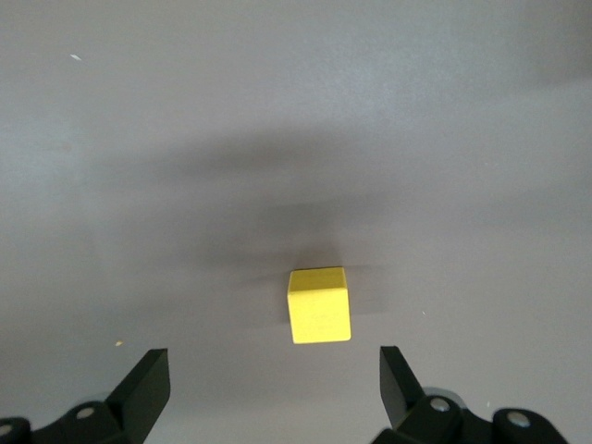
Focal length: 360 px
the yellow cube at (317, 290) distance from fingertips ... 13.7 centimeters
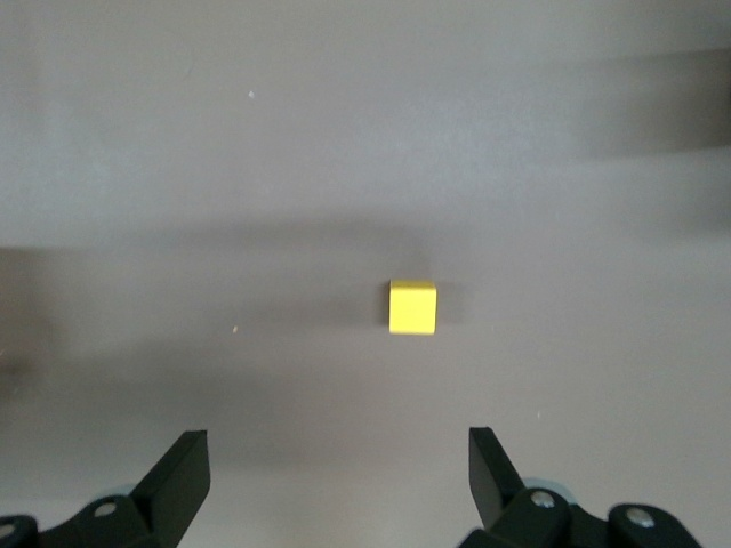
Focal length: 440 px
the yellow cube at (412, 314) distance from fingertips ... 32.5 centimeters
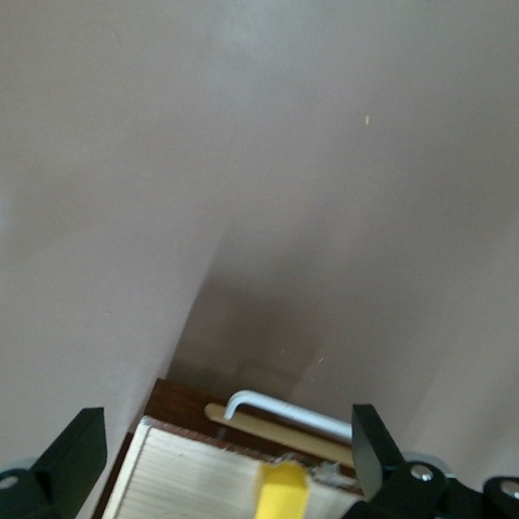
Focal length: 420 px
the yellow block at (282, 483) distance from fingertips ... 32.0 centimeters
